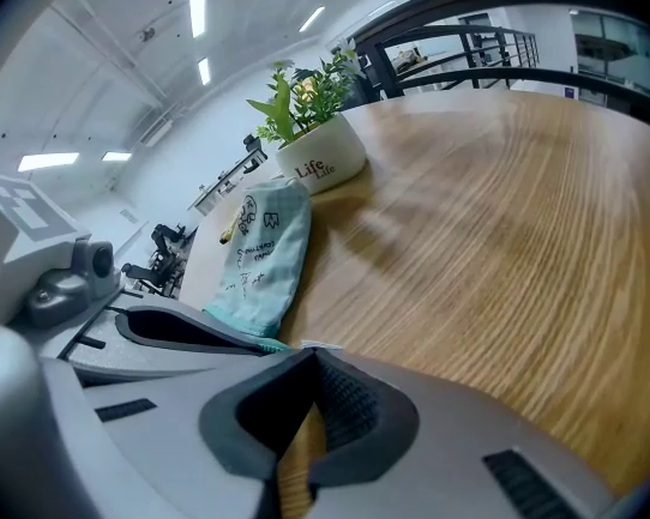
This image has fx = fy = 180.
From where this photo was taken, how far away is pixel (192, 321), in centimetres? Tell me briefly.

From where the picture was taken, pixel (192, 321) is about 9.8cm away.

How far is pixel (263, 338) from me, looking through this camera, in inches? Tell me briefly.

Measured from the camera, pixel (263, 338) is 4.7in away.

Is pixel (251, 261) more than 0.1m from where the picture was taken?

yes

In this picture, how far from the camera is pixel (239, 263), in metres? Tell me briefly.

Seen from the camera, pixel (239, 263) lies at a depth of 0.207m.

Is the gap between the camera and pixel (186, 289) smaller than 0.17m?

no

